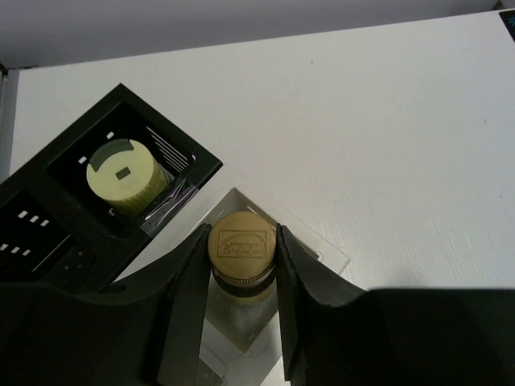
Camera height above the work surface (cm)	33
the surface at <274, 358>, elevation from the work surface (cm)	13
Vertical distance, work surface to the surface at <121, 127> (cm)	11
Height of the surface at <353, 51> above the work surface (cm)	0
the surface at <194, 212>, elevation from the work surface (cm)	13
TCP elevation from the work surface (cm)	18
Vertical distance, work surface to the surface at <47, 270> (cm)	3
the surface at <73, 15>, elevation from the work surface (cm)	4
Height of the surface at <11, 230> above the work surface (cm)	11
